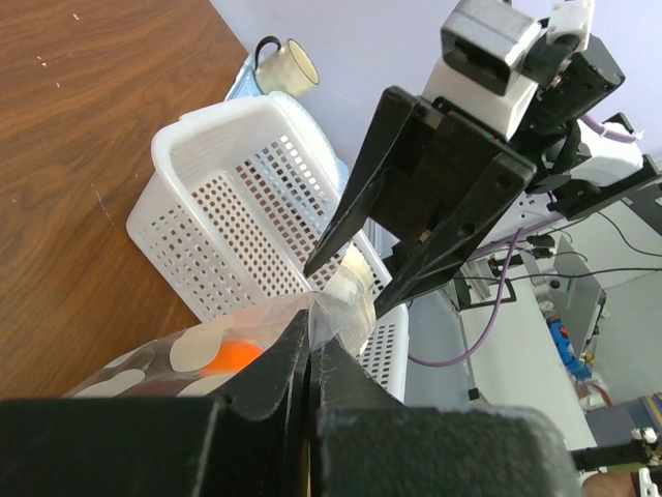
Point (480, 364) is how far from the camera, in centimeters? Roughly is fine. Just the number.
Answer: 257
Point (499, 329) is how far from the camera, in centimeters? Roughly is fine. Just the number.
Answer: 268
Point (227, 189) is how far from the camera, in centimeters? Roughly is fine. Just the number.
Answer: 50
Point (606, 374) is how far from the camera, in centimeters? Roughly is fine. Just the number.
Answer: 240
